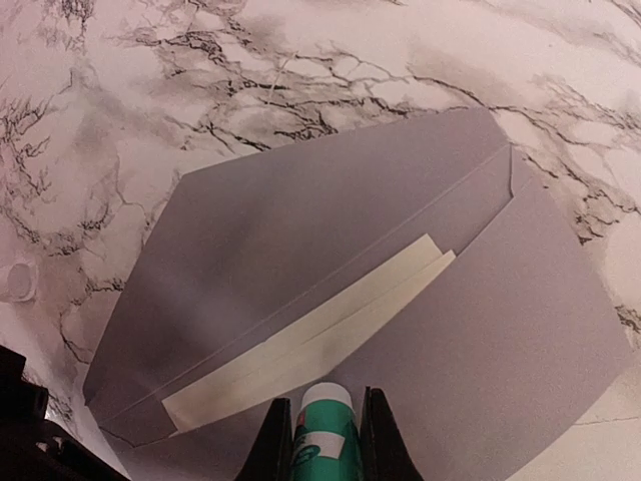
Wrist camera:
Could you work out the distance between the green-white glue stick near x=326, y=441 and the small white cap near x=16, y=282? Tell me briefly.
Estimated: 18.8 cm.
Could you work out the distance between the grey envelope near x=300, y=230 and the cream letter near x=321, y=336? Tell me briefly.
Estimated: 3.9 cm.
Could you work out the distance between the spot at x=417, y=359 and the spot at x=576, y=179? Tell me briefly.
Estimated: 10.0 cm.
